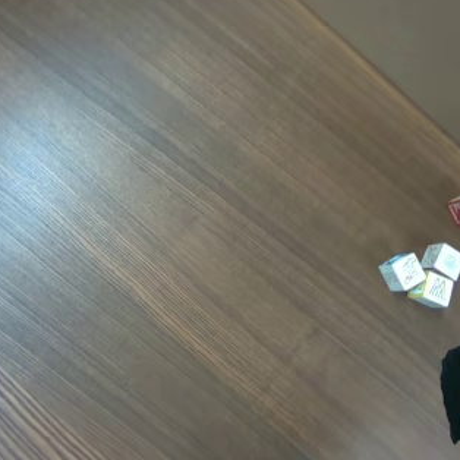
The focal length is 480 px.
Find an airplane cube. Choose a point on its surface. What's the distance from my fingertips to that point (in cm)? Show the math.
Where the fingertips would meet: at (222, 365), depth ≈ 9.5 cm
Airplane cube: at (403, 271), depth ≈ 49.2 cm
Forward = object depth − fingertip depth = 49.2 − 9.5 = 39.7 cm
Right of the fingertips ≈ 18.4 cm
Down from the fingertips ≈ 4.4 cm
Total distance = √(forward² + right² + down²) = √(39.7² + 18.4² + 4.4²) = 44.0 cm
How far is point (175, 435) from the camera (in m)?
0.437
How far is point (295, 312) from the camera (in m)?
0.486
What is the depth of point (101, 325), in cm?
44.6
